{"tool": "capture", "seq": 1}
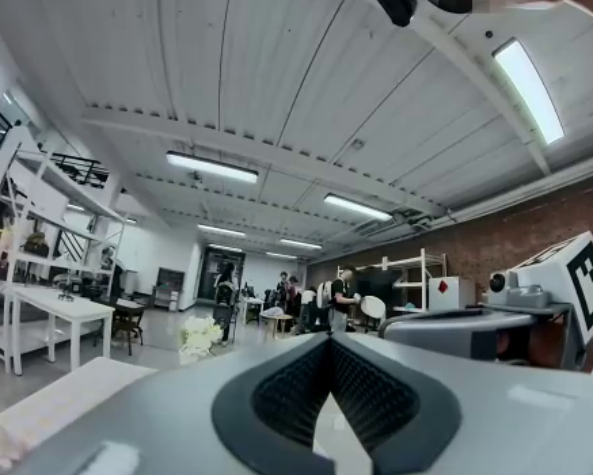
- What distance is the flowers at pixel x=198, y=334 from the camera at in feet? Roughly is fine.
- About 2 feet
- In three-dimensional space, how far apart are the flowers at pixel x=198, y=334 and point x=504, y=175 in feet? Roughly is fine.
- About 12 feet
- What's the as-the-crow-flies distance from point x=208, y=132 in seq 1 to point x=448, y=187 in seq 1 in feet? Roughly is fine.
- About 11 feet
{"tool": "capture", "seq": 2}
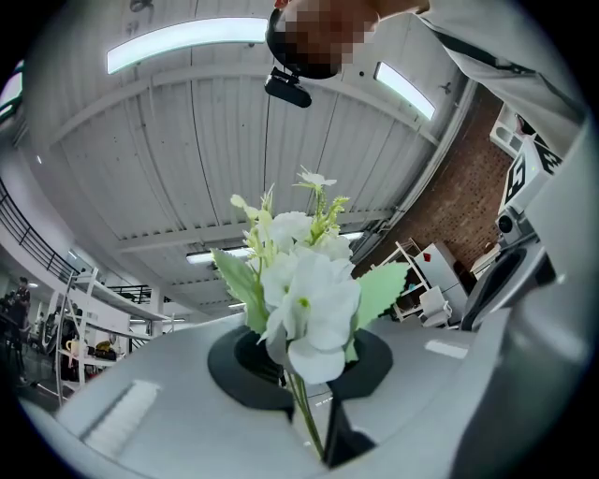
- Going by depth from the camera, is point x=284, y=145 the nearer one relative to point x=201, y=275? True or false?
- True
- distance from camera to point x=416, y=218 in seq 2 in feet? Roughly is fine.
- About 9 feet
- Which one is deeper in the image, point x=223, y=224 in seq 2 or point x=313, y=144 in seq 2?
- Point x=223, y=224 in seq 2
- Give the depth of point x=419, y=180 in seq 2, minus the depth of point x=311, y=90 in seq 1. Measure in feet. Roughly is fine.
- 2 feet
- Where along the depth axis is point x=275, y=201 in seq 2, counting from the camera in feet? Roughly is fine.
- About 7 feet
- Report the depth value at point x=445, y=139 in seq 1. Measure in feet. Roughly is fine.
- About 6 feet
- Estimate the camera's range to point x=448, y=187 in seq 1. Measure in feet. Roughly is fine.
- About 9 feet
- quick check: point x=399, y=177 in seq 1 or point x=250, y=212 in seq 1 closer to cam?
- Point x=399, y=177 in seq 1
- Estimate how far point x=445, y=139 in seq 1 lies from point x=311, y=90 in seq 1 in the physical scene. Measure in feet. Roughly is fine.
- About 5 feet
